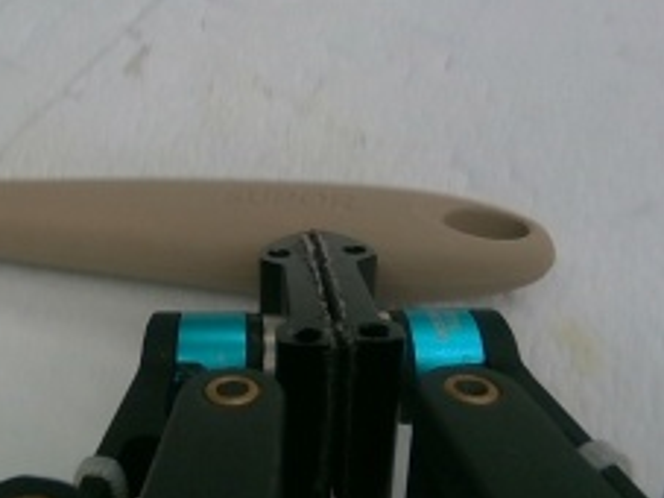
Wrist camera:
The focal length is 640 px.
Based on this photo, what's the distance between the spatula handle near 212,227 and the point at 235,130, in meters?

0.049

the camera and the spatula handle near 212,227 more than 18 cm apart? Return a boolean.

false

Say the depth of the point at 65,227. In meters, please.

0.097

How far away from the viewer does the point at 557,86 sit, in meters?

0.145

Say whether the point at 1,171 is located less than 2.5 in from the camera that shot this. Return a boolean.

false

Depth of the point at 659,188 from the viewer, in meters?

0.131

